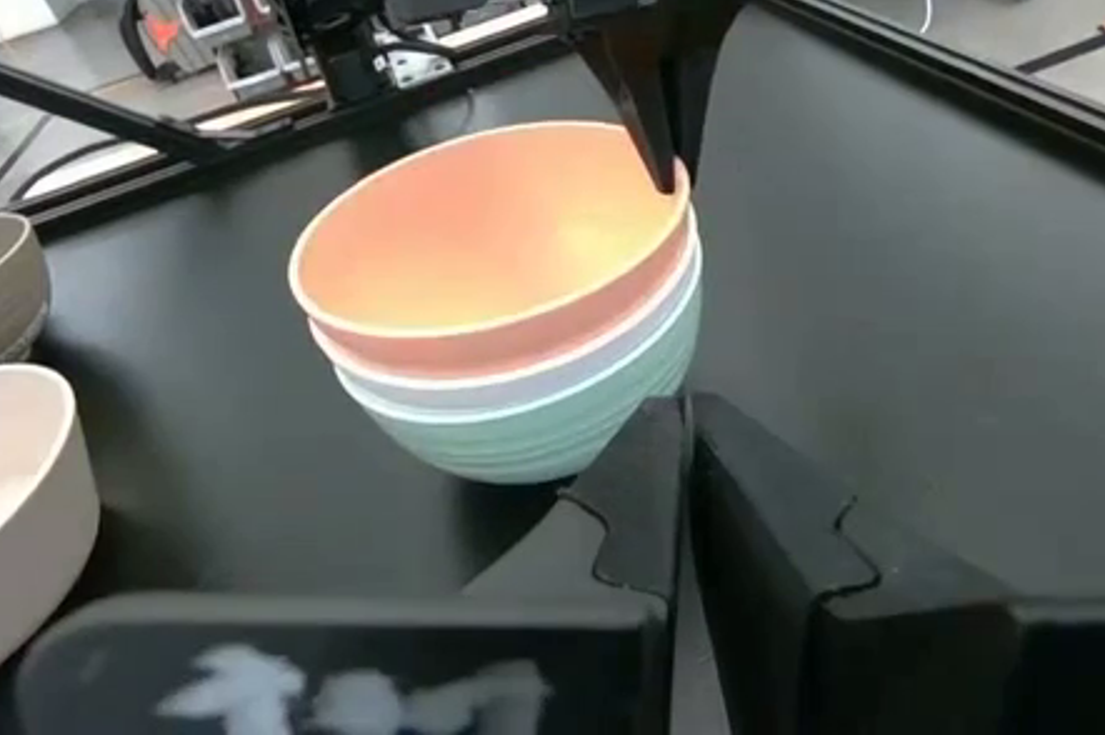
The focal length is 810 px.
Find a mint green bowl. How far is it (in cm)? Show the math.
Location: (516, 446)
Opposite edges: (398, 442), (688, 364)
Size in the image = √((688 − 398)² + (442 − 364)²) = 300 px
True size ≈ 10.7 cm
Depth = focal length × true size / size in the image = 810 × 10.7 / 300 = 28.9 cm
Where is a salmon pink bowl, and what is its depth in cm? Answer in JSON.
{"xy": [473, 263], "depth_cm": 36.5}
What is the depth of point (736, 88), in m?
0.57
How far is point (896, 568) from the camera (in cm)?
6.1
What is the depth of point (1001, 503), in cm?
27.2
